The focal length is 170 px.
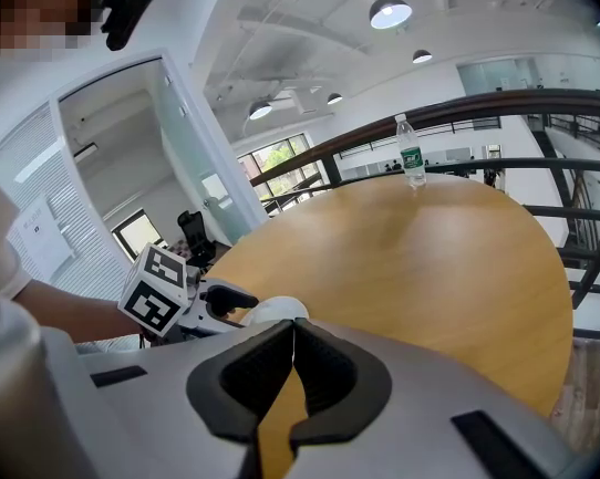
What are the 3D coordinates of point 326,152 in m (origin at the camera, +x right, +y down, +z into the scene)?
(0.137, -0.456, 0.802)

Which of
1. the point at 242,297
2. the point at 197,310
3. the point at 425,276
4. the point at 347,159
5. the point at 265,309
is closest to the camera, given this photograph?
the point at 197,310

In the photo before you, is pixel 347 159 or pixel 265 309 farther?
pixel 347 159

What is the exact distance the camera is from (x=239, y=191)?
1.258 metres

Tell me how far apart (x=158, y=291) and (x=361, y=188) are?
0.725m

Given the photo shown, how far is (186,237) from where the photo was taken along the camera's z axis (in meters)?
2.195

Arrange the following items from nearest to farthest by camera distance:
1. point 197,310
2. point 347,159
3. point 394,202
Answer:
point 197,310, point 394,202, point 347,159

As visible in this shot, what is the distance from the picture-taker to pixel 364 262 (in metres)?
0.310

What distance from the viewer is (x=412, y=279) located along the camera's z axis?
0.229m

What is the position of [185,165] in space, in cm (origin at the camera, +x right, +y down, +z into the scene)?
(-130.3, -84.0, 157.2)

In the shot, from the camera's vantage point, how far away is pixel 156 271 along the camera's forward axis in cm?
14.9

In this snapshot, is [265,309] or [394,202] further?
[394,202]

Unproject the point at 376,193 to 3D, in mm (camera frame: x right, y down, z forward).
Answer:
(278, -167, 559)

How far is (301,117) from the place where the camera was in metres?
4.814

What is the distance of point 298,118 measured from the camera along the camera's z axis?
4.753 metres

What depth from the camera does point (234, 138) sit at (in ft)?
11.733

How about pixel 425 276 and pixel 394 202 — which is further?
pixel 394 202

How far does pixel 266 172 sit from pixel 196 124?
0.667 m

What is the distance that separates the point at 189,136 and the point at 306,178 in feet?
15.559

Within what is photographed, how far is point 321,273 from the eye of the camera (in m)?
0.341

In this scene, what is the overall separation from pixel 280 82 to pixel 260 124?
1366 millimetres

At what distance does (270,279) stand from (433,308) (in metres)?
0.338

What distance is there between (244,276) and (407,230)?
450 millimetres
